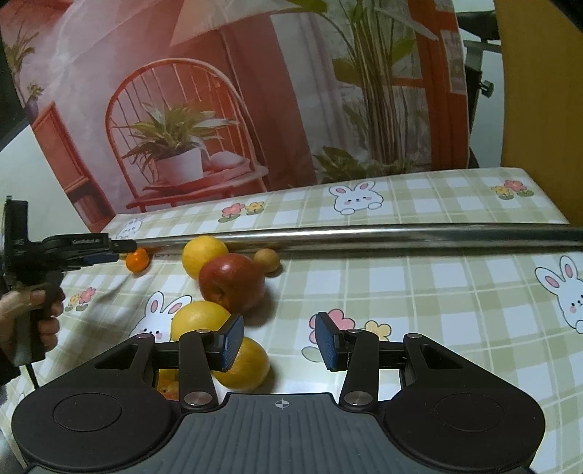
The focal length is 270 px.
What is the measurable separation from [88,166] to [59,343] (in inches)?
22.82

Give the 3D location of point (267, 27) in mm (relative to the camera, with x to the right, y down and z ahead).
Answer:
(-23, -443, 395)

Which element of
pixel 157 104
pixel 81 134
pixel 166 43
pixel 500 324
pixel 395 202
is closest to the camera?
pixel 500 324

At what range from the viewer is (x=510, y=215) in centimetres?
25.1

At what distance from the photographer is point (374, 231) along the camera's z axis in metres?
0.267

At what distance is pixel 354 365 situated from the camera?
0.074 metres

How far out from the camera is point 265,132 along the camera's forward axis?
0.565 meters

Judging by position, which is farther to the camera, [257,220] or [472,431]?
[257,220]

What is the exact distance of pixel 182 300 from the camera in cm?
31.2

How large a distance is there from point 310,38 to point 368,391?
0.569 metres

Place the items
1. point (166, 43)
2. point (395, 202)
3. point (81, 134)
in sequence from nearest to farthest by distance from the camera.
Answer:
point (395, 202)
point (166, 43)
point (81, 134)

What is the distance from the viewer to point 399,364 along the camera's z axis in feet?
0.280

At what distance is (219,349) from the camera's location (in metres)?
0.100

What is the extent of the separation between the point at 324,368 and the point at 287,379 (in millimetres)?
31

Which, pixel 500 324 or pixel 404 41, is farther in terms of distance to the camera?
pixel 404 41

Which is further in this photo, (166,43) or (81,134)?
(81,134)

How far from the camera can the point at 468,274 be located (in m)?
0.222

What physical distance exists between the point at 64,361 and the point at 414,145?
758 millimetres

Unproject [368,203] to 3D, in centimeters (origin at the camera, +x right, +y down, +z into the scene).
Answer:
(12.1, -7.1, 35.2)

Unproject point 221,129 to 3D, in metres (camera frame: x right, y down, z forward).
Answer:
(-0.132, -0.287, 0.568)

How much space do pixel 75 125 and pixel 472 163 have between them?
1.241 metres

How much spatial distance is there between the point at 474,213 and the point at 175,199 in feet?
2.300

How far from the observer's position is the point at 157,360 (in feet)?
0.272
